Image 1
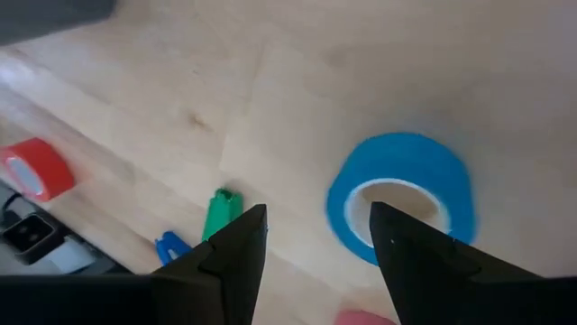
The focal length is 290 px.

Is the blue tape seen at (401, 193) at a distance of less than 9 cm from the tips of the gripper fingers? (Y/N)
Y
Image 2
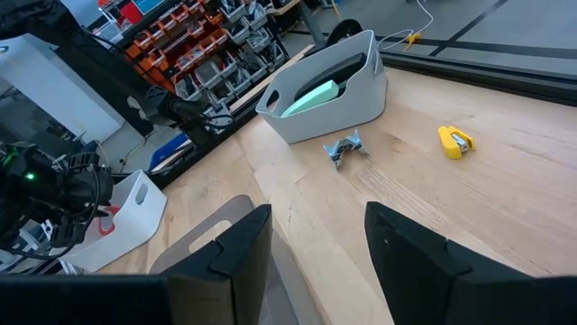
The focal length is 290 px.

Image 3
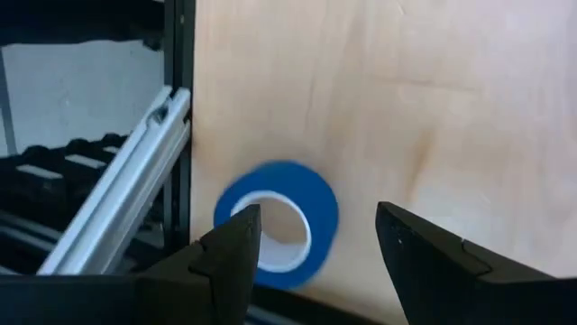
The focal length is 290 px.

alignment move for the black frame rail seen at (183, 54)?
7.1 cm to the left, 5.6 cm up
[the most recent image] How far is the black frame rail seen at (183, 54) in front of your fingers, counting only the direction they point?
8.0 cm
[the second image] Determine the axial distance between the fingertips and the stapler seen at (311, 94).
38.7 cm
